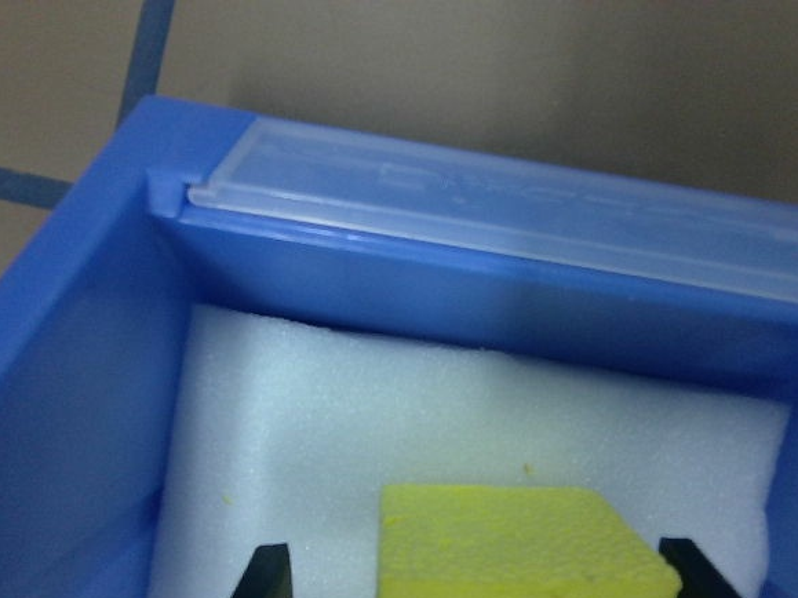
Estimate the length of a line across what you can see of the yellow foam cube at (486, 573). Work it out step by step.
Physical span ≈ 5.8 cm
Edge pixels: (379, 573), (676, 573)
Span in the image = 676 − 379 = 297 px
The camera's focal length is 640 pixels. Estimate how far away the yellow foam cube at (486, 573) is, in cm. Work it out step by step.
Distance from the camera = focal length × physical span ÷ span in the image = 640 × 5.8 ÷ 297 = 12.5 cm
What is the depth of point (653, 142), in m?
0.206
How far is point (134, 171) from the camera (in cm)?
13.7
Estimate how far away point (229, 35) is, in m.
0.200
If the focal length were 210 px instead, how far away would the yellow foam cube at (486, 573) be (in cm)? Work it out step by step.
Distance from the camera = focal length × physical span ÷ span in the image = 210 × 5.8 ÷ 297 = 4.1 cm
